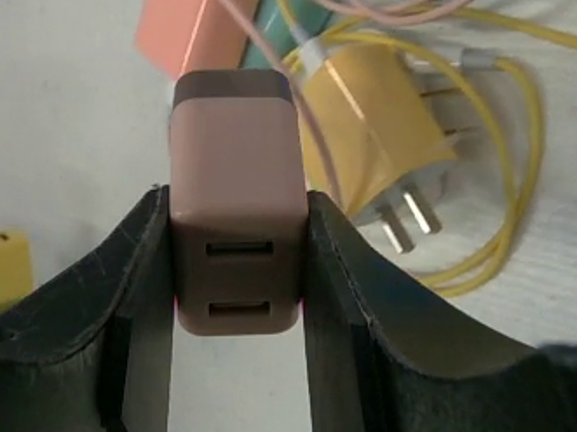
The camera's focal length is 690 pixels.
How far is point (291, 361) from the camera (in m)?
0.290
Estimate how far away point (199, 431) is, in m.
0.347
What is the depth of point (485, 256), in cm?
21.4
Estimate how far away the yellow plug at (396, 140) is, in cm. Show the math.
Real span ≈ 3.1 cm
Endpoints: (335, 163), (439, 126)
Span in pixels = sqrt((439 - 335)^2 + (163 - 126)^2) = 110 px
Depth = focal length * real span / span in pixels = 690 * 3.1 / 110 = 19.4 cm
